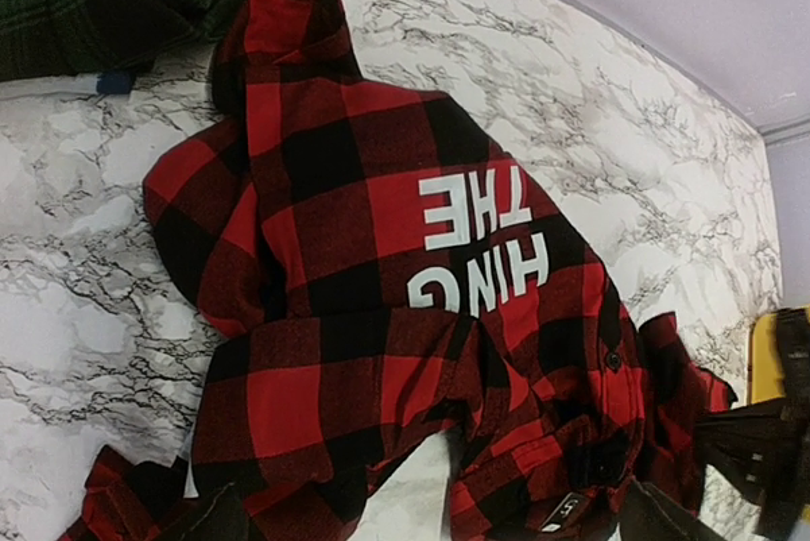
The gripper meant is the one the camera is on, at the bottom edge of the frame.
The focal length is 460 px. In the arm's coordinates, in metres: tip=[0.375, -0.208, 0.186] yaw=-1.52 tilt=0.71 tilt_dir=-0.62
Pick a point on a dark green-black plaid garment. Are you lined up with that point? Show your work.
Dark green-black plaid garment: pixel (72, 11)
Where the gripper would land, going straight down: (314, 425)
Gap right in the picture: about -0.138 m
Gap up in the picture: about 0.197 m
Picture right, in the arm's axes = (cos(yaw), sin(yaw)) = (cos(-1.52), sin(-1.52)) = (0.051, -0.999)
Picture up, in the arm's axes = (-sin(yaw), cos(yaw)) = (0.999, 0.051)
Move = gap right * picture right + gap up * picture up = -0.138 * (0.051, -0.999) + 0.197 * (0.999, 0.051) = (0.190, 0.148) m
Target = tip + move = (0.375, -0.208) + (0.190, 0.148) = (0.565, -0.060) m
Distance to move = sqrt(0.190^2 + 0.148^2) = 0.241 m
Lined up (within 0.02 m)? 0.241 >= 0.02, so no
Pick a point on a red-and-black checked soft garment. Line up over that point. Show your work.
Red-and-black checked soft garment: pixel (400, 290)
Where the gripper would land, going straight down: (314, 425)
Gap right in the picture: about 0.044 m
Gap up in the picture: about 0.062 m
Picture right, in the arm's axes = (cos(yaw), sin(yaw)) = (cos(-1.52), sin(-1.52)) = (0.051, -0.999)
Picture up, in the arm's axes = (-sin(yaw), cos(yaw)) = (0.999, 0.051)
Move = gap right * picture right + gap up * picture up = 0.044 * (0.051, -0.999) + 0.062 * (0.999, 0.051) = (0.064, -0.041) m
Target = tip + move = (0.375, -0.208) + (0.064, -0.041) = (0.439, -0.249) m
Distance to move = sqrt(0.064^2 + (-0.041)^2) = 0.076 m
Lined up before moving (within 0.02 m)? 0.076 >= 0.02, so no
